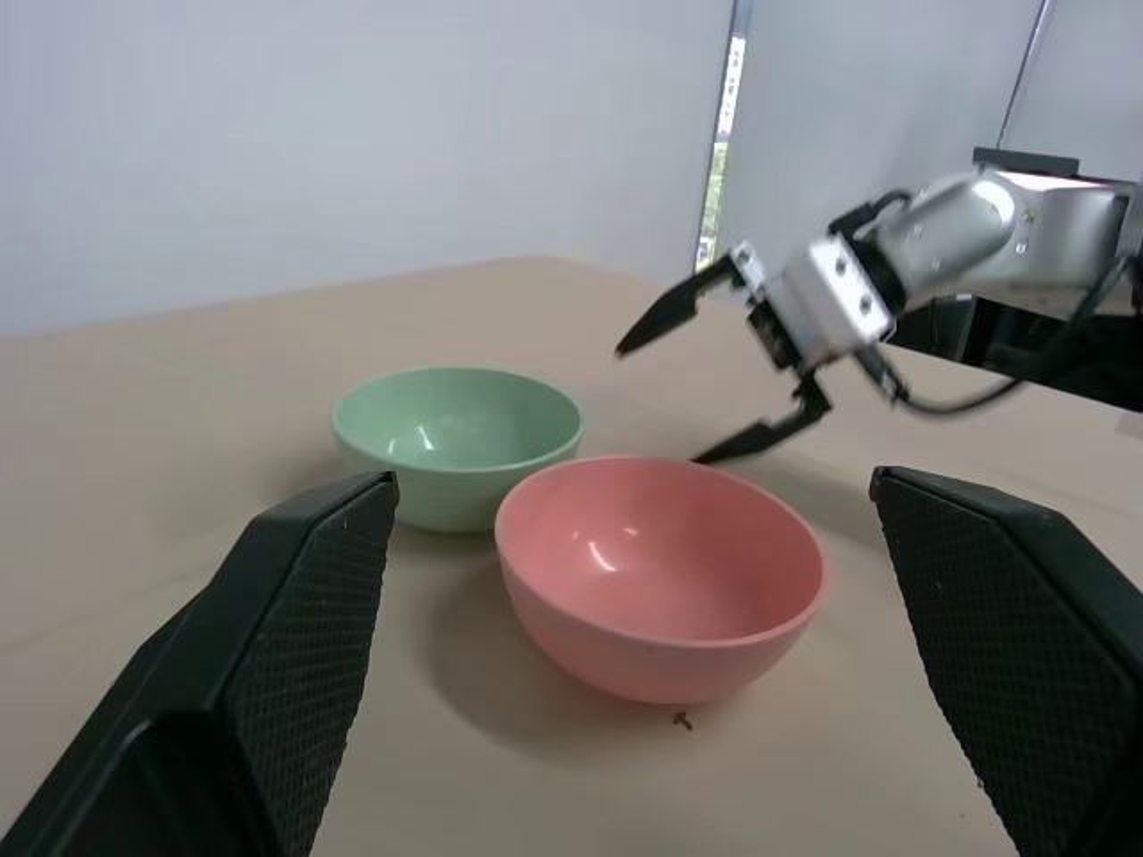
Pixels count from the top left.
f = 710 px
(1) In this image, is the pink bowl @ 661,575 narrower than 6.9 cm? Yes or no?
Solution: No
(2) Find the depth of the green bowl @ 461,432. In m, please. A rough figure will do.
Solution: 0.43 m, roughly.
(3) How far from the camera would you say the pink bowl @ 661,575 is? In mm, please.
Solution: 330 mm.
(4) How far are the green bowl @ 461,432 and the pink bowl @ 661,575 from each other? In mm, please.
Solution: Best guess: 161 mm.
